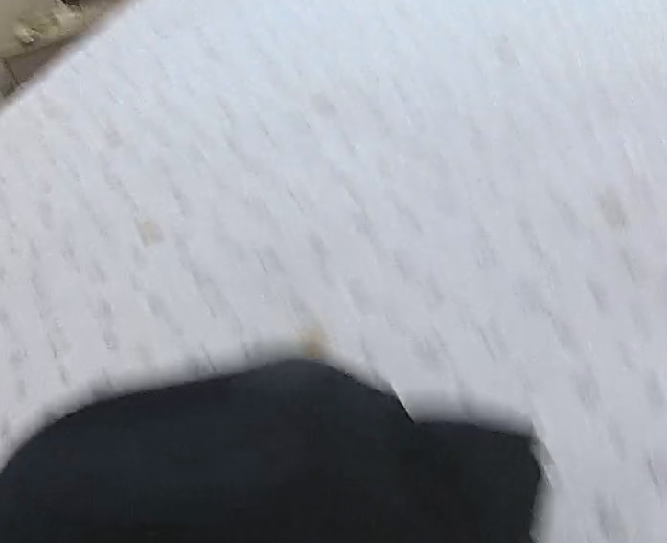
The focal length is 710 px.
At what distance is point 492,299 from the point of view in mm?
429

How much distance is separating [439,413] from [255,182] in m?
0.364

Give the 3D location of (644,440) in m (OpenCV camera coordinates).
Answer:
(0.159, 0.079, 0.326)

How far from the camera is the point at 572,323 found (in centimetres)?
39.9

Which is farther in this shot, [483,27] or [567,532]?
[483,27]

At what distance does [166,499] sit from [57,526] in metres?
0.049

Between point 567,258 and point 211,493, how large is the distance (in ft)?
0.966

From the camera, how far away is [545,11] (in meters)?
0.816

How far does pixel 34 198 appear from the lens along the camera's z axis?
2.266 feet

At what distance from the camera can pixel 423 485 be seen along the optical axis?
25.3cm

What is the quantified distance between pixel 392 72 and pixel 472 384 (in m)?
0.452

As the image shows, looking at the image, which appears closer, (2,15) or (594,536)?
(594,536)

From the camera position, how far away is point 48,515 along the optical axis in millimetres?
258

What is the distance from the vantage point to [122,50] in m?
1.053

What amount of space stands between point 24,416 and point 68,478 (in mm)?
179

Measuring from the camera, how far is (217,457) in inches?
10.32

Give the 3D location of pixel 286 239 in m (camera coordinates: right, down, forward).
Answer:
(-0.035, -0.024, 0.522)

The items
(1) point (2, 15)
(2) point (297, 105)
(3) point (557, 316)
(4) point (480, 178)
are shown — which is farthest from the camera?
(1) point (2, 15)

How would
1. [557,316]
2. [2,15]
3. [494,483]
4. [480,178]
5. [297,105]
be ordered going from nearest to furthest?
[494,483] < [557,316] < [480,178] < [297,105] < [2,15]

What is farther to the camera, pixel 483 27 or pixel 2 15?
pixel 2 15

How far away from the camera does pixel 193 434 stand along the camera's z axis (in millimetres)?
276

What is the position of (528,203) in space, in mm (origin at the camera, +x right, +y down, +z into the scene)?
(141, -52, 500)

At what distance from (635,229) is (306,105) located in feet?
1.210
